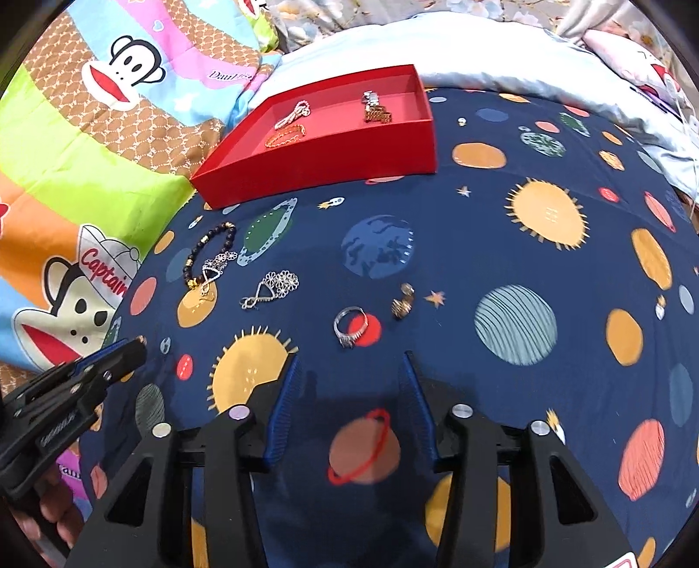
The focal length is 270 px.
Of the spot at pixel (377, 395) and the spot at pixel (177, 340), the lower depth value goes to the spot at pixel (377, 395).
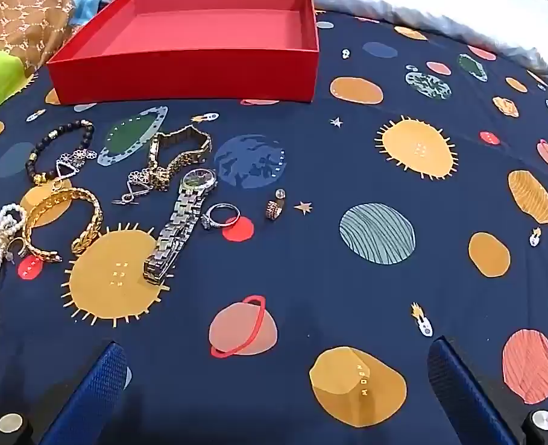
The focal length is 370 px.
Of the spot at pixel (250, 431) and the spot at pixel (324, 333), the lower depth value goes to the spot at pixel (250, 431).
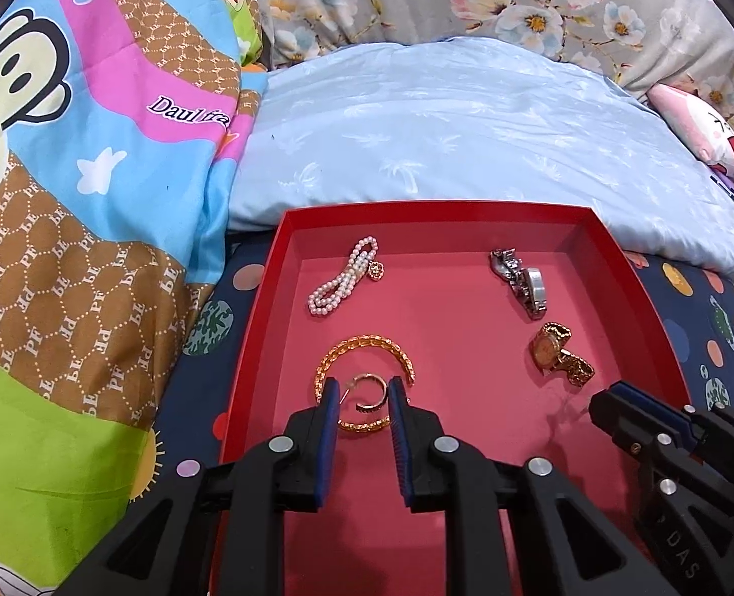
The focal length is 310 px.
Of the spot at pixel (276, 375) and the spot at pixel (350, 533), the lower depth value goes to the spot at pixel (350, 533).
